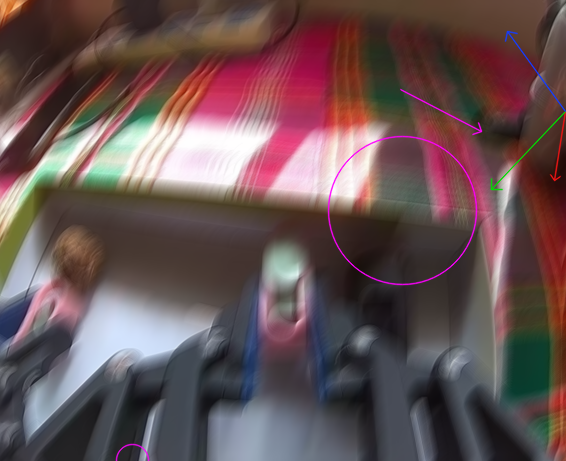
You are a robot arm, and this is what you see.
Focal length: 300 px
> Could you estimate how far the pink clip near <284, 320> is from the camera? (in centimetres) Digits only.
10.8
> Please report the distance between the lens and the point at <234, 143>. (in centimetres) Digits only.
18.6
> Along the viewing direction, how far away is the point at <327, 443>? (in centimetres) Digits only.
9.8
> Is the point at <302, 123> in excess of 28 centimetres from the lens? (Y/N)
N.
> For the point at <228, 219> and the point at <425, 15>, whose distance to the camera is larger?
point at <425, 15>
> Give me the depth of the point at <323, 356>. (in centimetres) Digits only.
7.7
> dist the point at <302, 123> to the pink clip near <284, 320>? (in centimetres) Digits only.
13.7
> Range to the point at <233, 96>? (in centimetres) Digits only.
21.6
